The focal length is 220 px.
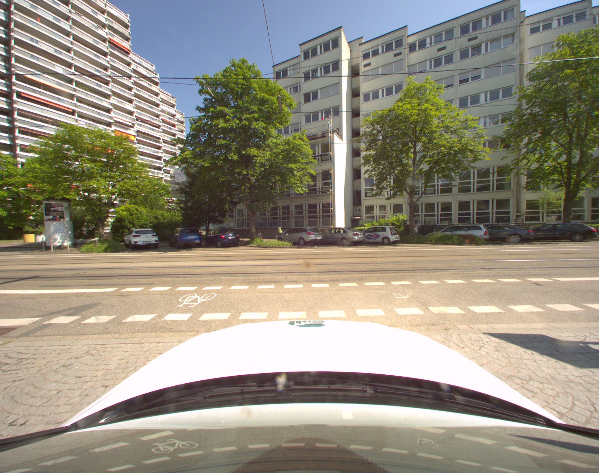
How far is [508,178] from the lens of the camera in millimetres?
22830

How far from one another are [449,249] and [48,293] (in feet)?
55.9

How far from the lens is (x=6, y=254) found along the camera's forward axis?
16.5 metres

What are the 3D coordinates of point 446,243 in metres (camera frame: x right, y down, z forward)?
(10.35, 0.60, 16.27)

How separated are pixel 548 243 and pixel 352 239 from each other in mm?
13578

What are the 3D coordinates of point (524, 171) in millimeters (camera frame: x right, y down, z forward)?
(26909, -7684, 27350)

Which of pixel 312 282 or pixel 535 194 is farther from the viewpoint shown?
pixel 535 194

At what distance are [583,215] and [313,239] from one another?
1275 inches

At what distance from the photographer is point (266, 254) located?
12.5m

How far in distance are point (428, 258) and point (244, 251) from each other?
10684mm

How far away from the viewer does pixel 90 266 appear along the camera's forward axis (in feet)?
31.4

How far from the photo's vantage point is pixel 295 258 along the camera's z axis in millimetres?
10610

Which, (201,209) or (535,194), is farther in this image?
(535,194)

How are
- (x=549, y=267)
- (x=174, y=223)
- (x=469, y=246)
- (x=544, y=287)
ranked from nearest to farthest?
1. (x=544, y=287)
2. (x=549, y=267)
3. (x=469, y=246)
4. (x=174, y=223)

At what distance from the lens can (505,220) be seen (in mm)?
25429

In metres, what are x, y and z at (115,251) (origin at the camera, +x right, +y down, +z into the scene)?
(-13.52, 1.14, 16.13)

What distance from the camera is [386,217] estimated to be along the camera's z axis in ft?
97.3

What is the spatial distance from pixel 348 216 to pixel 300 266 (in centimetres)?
2277

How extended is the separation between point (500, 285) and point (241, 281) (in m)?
6.60

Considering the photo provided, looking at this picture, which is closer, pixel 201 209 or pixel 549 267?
pixel 549 267

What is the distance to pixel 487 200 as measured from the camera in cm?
2852

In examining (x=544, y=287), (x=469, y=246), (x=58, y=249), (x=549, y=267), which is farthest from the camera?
(x=58, y=249)

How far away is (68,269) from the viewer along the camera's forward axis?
8912mm
